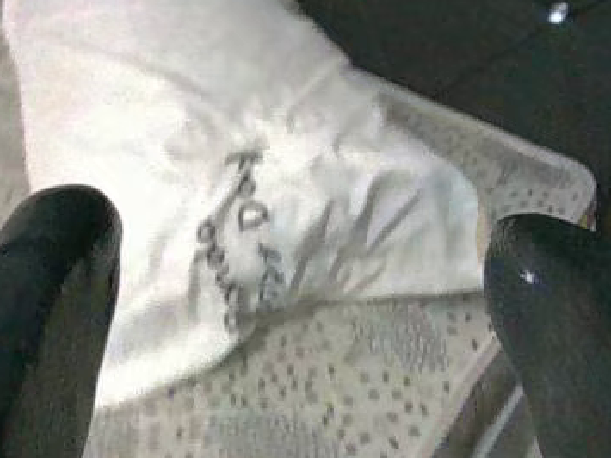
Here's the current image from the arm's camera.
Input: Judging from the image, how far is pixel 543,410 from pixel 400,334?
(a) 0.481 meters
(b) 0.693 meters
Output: a
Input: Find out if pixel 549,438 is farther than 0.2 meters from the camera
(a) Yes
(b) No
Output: b
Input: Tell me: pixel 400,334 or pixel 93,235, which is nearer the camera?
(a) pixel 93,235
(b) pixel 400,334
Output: a
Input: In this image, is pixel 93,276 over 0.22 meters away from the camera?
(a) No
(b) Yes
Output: a
